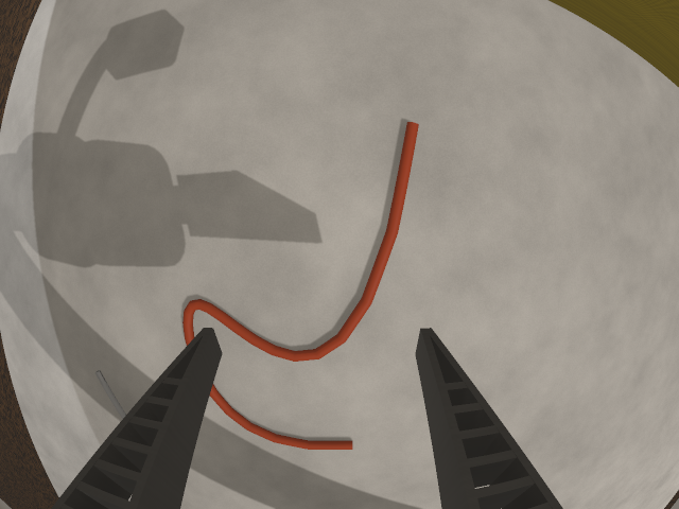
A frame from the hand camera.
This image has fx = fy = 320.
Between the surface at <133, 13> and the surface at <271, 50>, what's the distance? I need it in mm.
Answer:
120 mm
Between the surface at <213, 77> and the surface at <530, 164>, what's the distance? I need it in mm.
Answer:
188 mm
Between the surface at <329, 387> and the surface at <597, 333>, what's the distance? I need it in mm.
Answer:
190 mm
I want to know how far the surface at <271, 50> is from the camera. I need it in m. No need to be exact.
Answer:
0.15 m
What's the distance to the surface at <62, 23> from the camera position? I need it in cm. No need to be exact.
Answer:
14 cm
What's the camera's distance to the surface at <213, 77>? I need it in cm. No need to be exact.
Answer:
15 cm
